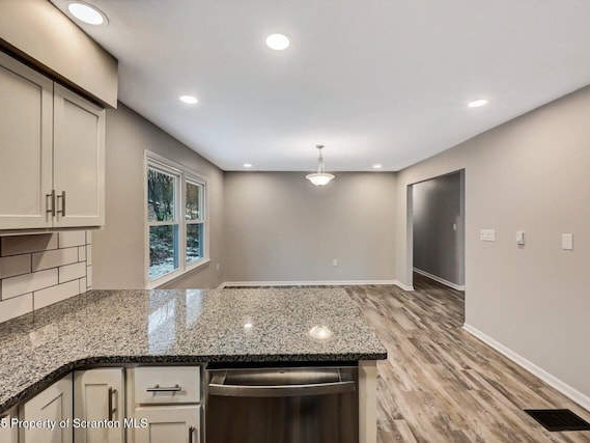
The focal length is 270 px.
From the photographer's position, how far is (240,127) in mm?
2906

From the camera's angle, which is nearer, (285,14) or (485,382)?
(285,14)

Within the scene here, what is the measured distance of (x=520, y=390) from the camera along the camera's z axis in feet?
7.22

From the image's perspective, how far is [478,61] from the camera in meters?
1.66

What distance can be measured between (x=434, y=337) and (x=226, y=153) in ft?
12.1

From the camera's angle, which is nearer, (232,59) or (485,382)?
(232,59)

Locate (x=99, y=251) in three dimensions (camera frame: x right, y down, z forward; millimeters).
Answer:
(-1427, 219, 2035)

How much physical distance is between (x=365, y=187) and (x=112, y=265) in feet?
15.3

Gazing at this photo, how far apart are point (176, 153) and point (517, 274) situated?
3.97m

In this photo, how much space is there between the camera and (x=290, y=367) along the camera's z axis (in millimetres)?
1080

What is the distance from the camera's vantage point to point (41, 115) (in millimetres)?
1228

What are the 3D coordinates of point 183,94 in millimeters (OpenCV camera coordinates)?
(-875, -993, 2172)

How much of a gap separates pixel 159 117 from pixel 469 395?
363cm

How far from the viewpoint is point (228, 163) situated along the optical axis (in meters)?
4.84

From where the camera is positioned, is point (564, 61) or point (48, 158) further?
point (564, 61)

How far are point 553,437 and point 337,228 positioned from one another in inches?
166

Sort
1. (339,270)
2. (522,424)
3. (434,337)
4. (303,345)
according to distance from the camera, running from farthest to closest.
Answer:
(339,270) → (434,337) → (522,424) → (303,345)

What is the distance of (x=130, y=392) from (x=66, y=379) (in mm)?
227

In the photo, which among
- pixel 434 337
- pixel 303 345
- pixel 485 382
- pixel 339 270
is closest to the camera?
pixel 303 345

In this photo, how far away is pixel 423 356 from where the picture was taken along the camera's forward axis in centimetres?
276

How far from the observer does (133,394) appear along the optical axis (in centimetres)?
109

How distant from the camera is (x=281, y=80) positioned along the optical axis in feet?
6.29

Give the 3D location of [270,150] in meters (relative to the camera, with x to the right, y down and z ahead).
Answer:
(-0.35, -1.01, 3.92)
